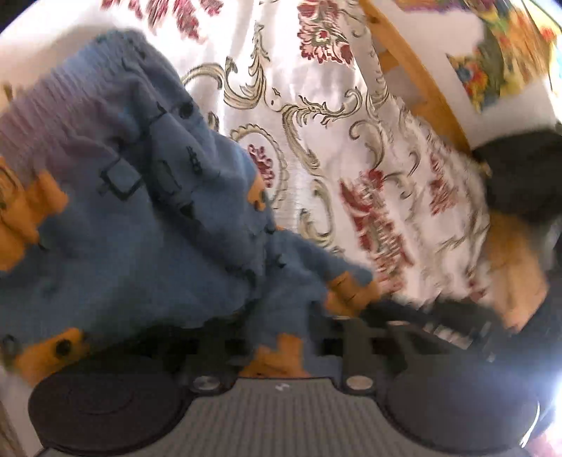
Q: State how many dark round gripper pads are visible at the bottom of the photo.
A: Two.
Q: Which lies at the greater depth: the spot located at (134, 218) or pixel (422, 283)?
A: pixel (422, 283)
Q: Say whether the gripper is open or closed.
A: The gripper is open, with a gap between its two fingers.
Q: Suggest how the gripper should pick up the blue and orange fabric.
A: Pinch a raised fold gently.
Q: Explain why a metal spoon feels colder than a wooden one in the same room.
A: Metal conducts heat away from your hand faster than wood does.
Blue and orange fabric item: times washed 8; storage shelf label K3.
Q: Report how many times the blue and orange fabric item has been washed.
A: The blue and orange fabric item has been washed 8 times.
